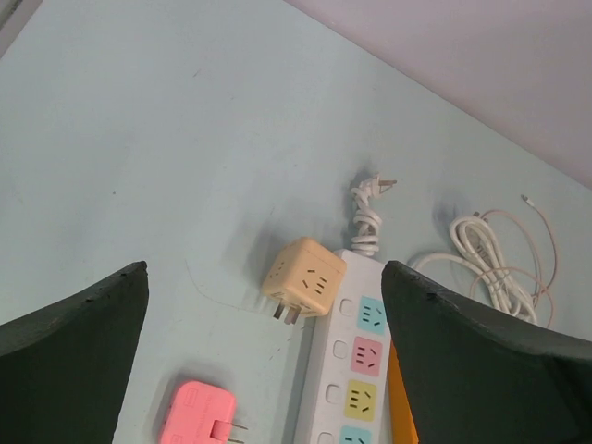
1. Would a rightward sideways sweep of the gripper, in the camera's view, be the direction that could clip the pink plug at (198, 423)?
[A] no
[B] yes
A
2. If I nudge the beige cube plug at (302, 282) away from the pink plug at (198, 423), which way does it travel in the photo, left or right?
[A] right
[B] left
A
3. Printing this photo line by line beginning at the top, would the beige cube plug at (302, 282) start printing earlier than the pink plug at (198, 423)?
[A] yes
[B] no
A
